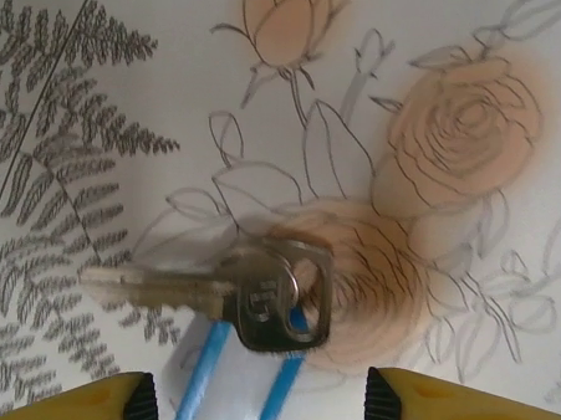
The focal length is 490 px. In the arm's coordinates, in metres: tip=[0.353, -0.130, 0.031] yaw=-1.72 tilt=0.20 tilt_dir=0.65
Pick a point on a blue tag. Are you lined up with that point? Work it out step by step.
Blue tag: pixel (225, 408)
Going straight down, the gripper lands at: (266, 365)
Gap right in the picture ≈ -0.011 m
Gap up in the picture ≈ -0.019 m
Picture right, in the arm's axes = (cos(yaw), sin(yaw)) = (cos(-1.72), sin(-1.72)) = (-0.149, -0.989)
Picture up, in the arm's axes = (-sin(yaw), cos(yaw)) = (0.989, -0.149)
Move = gap right · picture right + gap up · picture up = -0.011 · (-0.149, -0.989) + (-0.019) · (0.989, -0.149) = (-0.017, 0.014) m
Goal = tip + move = (0.353, -0.130) + (-0.017, 0.014) = (0.336, -0.116) m
Length of the move = √((-0.017)² + 0.014²) = 0.022 m
Lined up (within 0.02 m)? 0.022 ≥ 0.02, so no
